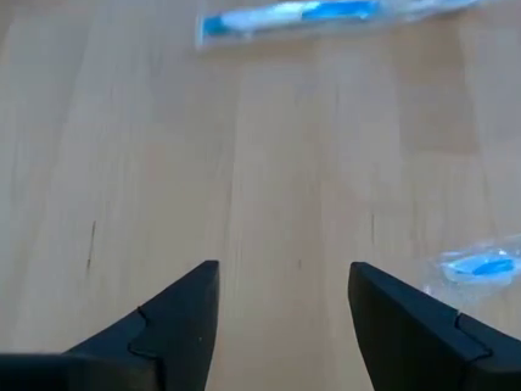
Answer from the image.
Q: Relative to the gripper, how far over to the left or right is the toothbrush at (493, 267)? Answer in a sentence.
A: The TCP must translate sideways to align with the toothbrush at (493, 267), by 11.5 cm to the right.
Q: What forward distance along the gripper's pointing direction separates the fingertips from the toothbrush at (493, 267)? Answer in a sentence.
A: Looking down the gripper's axis, the fingertips are behind the toothbrush at (493, 267) by 8.1 cm.
